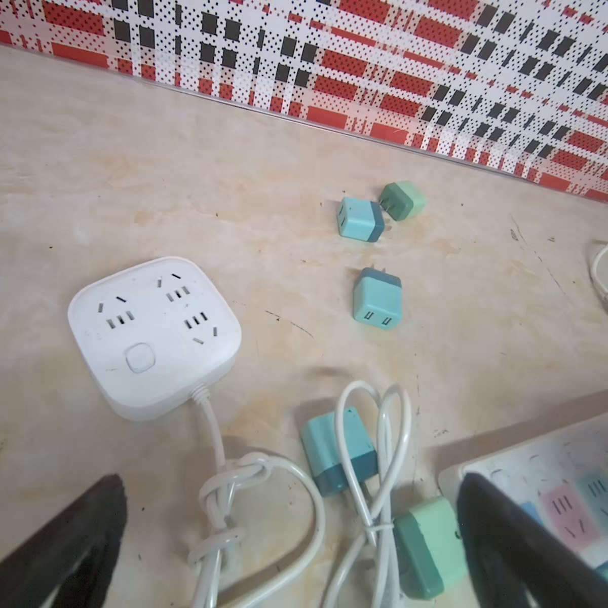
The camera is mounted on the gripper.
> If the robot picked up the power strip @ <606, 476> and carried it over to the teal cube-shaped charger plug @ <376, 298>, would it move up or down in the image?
up
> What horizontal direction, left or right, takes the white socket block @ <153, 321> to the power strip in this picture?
right
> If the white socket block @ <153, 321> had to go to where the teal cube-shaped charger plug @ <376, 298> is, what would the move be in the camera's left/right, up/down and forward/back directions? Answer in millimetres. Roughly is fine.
right 173 mm, then up 15 mm, then forward 79 mm
